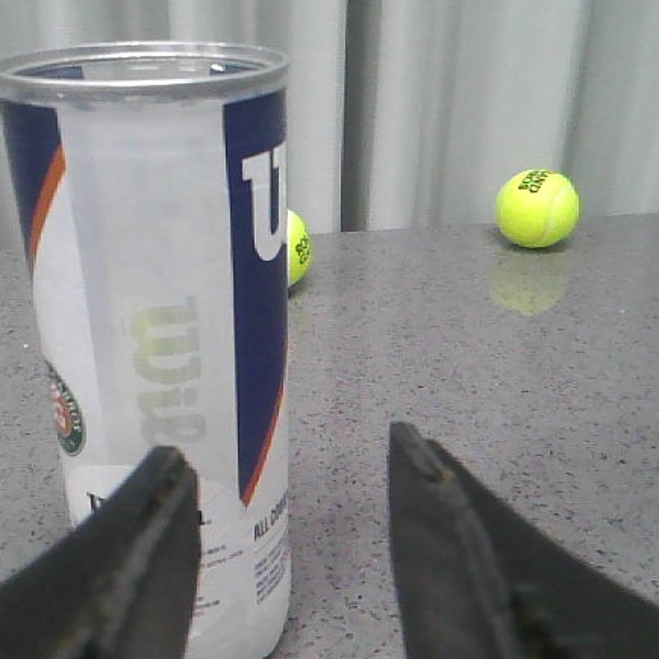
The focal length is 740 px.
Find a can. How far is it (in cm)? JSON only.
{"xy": [144, 144], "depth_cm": 16.9}
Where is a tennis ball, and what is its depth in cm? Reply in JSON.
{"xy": [538, 205], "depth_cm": 60.3}
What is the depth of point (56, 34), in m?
0.572
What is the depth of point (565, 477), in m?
0.367
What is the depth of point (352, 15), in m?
0.622
